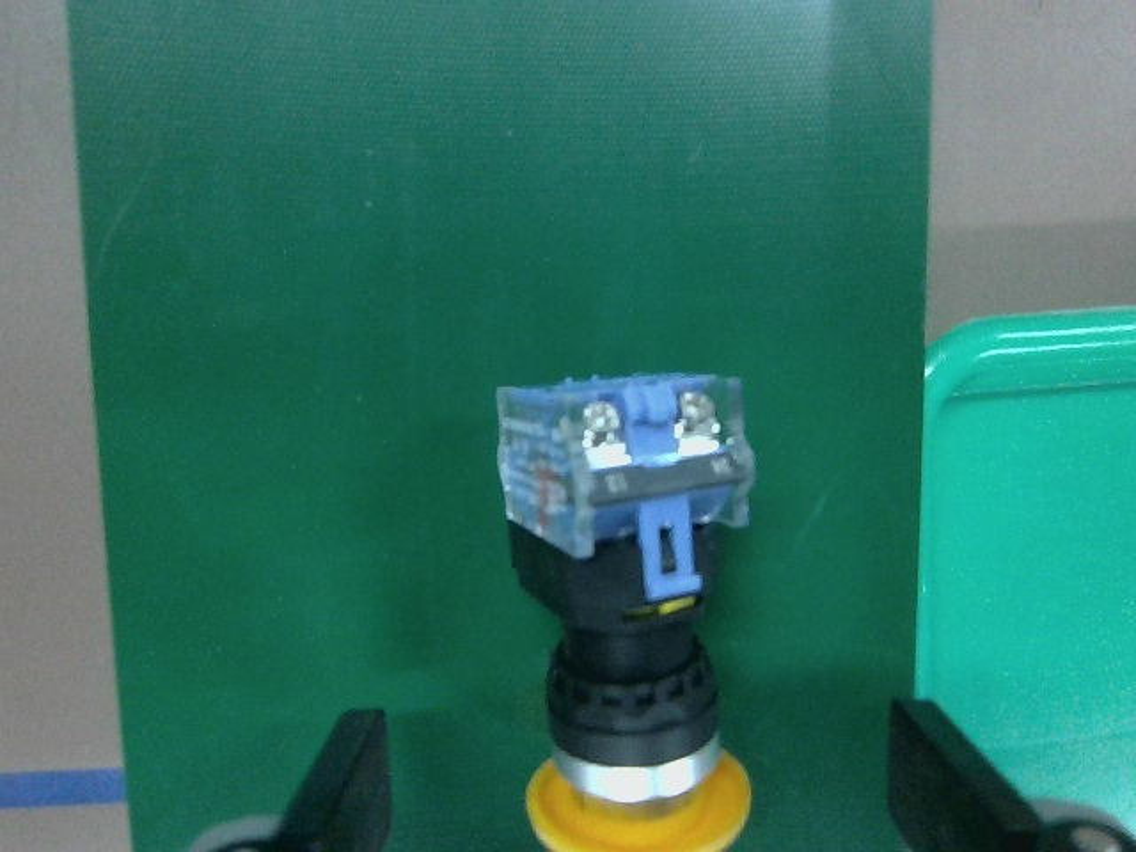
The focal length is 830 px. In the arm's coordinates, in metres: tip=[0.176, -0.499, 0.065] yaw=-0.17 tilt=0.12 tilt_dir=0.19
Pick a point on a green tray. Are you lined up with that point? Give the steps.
Green tray: pixel (1026, 560)
Going straight down, the gripper lands at: (632, 723)
Offset right in the picture ≈ 0.128 m
Offset up in the picture ≈ 0.012 m
Picture right, in the arm's axes = (cos(yaw), sin(yaw)) = (cos(-0.17), sin(-0.17)) = (0.986, -0.169)
Picture up, in the arm's axes = (-sin(yaw), cos(yaw)) = (0.169, 0.986)
Move = offset right × picture right + offset up × picture up = 0.128 × (0.986, -0.169) + 0.012 × (0.169, 0.986) = (0.128, -0.010) m
New position = tip + move = (0.176, -0.499) + (0.128, -0.010) = (0.304, -0.509) m
Distance to move = √(0.128² + (-0.010)²) = 0.128 m
Lined up (within 0.02 m)? 0.128 ≥ 0.02, so no
